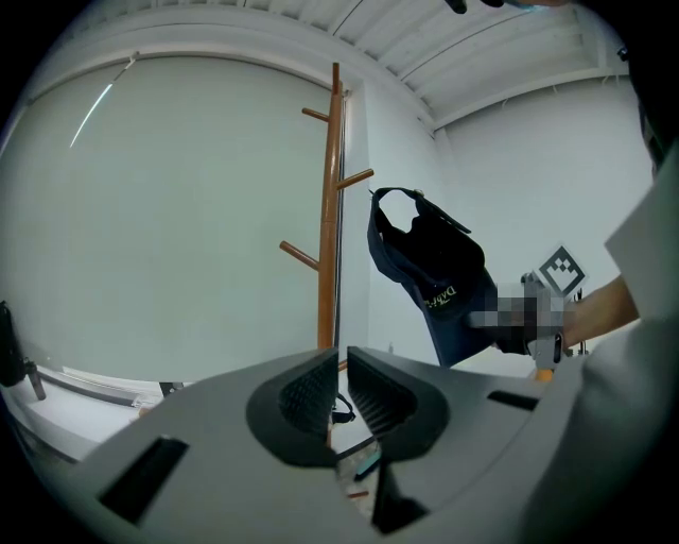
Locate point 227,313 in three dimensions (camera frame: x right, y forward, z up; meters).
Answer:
(-0.472, 0.579, -0.175)

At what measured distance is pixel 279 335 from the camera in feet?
2.33

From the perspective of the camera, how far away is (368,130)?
2.407ft

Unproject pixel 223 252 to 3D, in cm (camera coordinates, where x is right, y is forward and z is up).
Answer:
(-47.9, 57.0, 8.2)

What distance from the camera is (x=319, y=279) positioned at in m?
0.28

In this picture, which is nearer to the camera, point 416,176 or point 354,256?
point 354,256

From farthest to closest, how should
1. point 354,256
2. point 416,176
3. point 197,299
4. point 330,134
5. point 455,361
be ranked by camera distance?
point 416,176 → point 354,256 → point 197,299 → point 330,134 → point 455,361

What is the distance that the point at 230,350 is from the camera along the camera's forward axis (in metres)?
0.58

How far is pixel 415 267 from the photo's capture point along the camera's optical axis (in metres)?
0.22

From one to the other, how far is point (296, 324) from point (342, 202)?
2.391ft

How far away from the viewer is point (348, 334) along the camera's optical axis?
2.651 feet

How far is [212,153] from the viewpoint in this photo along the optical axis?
50.2 centimetres

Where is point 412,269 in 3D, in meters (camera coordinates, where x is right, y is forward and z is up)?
(0.105, 0.222, 0.004)

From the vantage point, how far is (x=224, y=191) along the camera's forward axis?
21.86 inches

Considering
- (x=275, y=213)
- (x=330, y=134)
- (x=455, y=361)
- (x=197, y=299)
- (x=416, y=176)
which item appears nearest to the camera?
(x=455, y=361)

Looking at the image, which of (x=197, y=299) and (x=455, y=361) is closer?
(x=455, y=361)

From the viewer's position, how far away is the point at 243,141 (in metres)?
0.57

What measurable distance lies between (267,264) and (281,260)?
66mm

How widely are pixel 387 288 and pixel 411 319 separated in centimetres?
29.0

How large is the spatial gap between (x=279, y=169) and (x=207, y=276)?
59.9 cm

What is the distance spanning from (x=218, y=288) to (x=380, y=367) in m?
0.71

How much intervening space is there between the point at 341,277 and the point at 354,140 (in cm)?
85.2

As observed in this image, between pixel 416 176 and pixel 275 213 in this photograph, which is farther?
pixel 416 176
